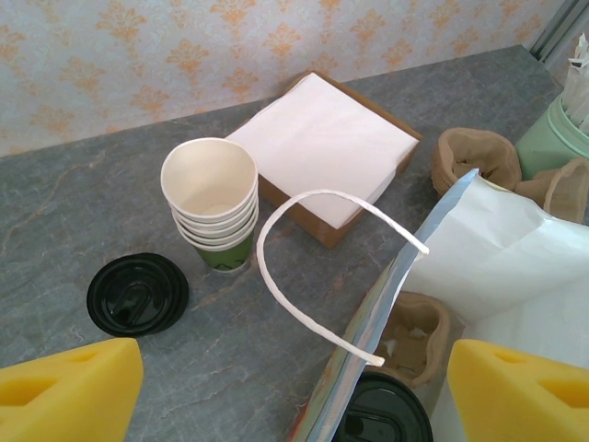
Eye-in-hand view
Q1. Suppose the loose black lid @ 136,293 were placed in the takeout coffee @ 382,417's spot. Would it appear smaller in the camera image than it does now? Answer in JSON.
A1. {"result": "no"}

Q2. To hold on to the loose black lid @ 136,293 for as long as possible while panning, which way should the camera go, right or left? Answer in JSON.
A2. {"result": "left"}

Q3. From this camera angle, which side of the loose black lid @ 136,293 should you avoid searching to find the takeout coffee @ 382,417: left or right? Answer in JSON.
A3. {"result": "left"}

Q4. Pushing the bag @ 479,239 leftward: does that bring it nearer the image centre? Answer in JSON.
A4. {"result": "yes"}

Q5. If the takeout coffee @ 382,417 is ranked as less distant from the camera than the loose black lid @ 136,293, is that ranking wrong or correct? Answer in JSON.
A5. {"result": "correct"}

